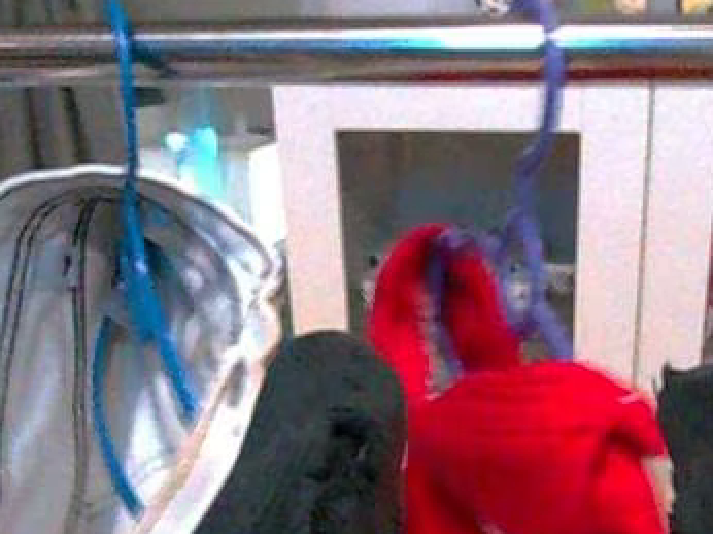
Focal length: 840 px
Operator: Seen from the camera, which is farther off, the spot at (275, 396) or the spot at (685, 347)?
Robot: the spot at (685, 347)
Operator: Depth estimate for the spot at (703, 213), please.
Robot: roughly 76.5 cm
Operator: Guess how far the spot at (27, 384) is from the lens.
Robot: roughly 32.8 cm
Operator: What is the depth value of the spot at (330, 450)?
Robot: roughly 7.3 cm
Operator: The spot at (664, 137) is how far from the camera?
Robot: roughly 75.8 cm
